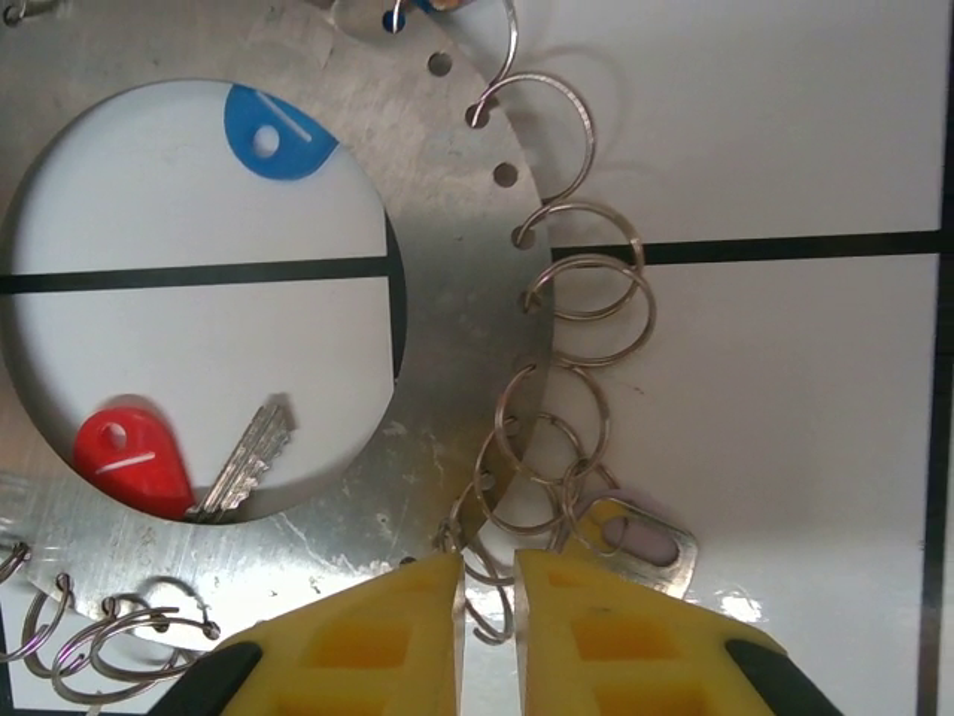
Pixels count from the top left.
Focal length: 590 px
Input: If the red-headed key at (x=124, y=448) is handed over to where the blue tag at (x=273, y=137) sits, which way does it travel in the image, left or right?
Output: right
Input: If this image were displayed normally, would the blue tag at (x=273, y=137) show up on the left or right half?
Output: left
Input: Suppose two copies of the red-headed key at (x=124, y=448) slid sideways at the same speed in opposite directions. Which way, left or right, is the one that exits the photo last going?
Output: right
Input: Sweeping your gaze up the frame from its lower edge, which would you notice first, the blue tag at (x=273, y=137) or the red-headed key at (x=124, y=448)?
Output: the red-headed key
